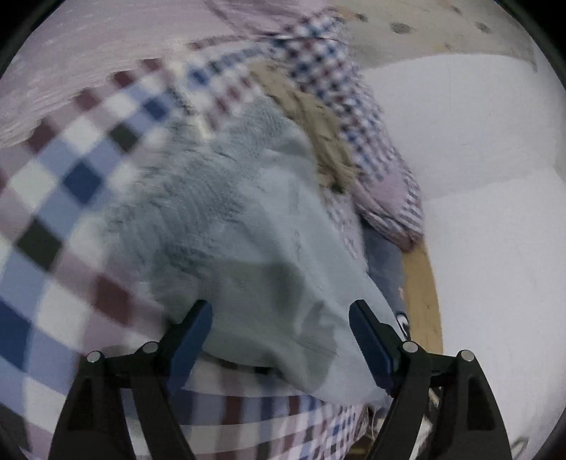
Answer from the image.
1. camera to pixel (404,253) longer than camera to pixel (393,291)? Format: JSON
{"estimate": true}
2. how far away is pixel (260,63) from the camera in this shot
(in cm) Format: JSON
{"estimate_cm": 34.1}
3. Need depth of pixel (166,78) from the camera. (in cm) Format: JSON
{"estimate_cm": 15.8}
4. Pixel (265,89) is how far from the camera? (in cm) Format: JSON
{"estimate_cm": 33.8}
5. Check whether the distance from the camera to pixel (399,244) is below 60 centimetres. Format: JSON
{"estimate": false}
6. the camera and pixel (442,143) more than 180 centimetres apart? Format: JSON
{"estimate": false}
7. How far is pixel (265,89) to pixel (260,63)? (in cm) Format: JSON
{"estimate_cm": 8.9}
